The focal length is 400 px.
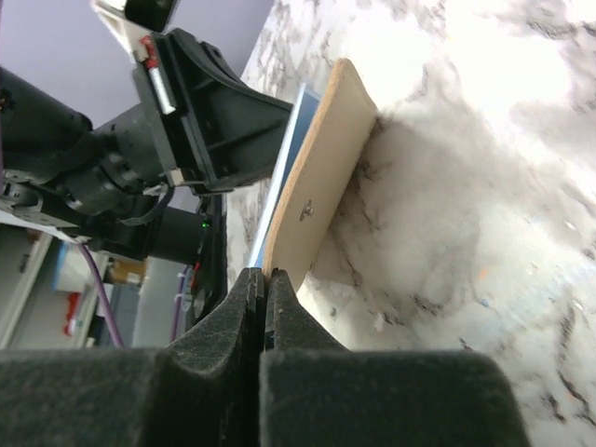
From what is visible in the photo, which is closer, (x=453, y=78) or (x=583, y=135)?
(x=583, y=135)

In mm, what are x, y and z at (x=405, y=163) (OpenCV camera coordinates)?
(50, -28, 190)

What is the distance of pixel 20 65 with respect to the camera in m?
0.58

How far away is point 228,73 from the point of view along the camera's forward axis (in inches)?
10.74

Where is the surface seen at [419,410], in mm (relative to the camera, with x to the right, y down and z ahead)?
(9, 14, 30)

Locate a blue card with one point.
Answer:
[286,168]

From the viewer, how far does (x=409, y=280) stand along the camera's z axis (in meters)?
0.17

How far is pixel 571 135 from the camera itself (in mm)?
122

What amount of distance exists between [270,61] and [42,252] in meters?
2.32

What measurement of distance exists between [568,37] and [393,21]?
0.12 meters

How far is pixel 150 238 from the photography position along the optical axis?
0.43 metres

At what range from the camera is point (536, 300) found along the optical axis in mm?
118

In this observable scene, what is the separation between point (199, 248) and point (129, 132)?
0.699 ft

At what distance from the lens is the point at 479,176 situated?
0.489ft

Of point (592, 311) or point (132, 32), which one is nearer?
point (592, 311)

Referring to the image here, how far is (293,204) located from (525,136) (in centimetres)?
8.1

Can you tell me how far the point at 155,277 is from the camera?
0.82 m

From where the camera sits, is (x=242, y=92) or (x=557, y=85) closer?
(x=557, y=85)
